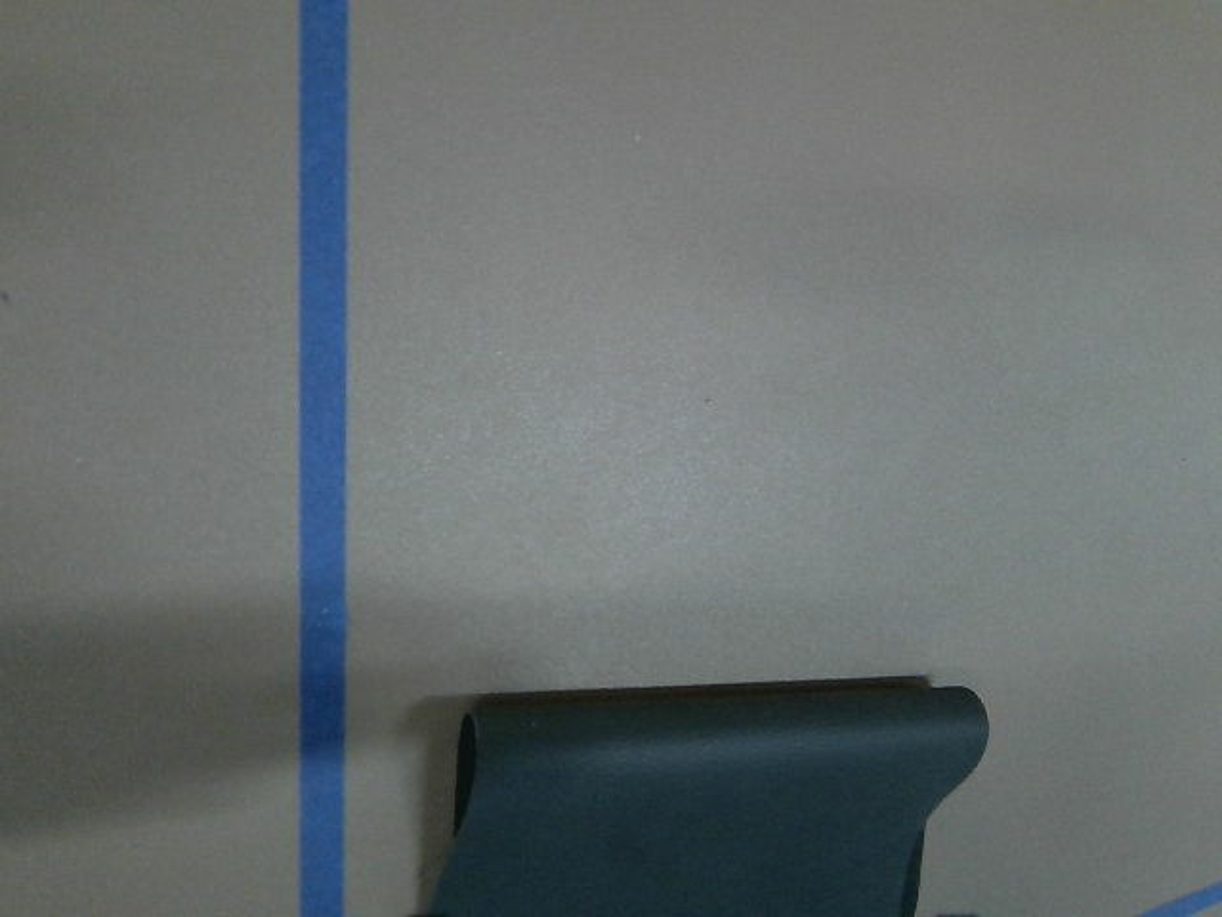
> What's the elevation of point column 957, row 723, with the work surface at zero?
0.7in
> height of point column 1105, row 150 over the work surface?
0.0in
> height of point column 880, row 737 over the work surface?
0.6in
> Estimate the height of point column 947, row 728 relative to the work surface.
0.7in
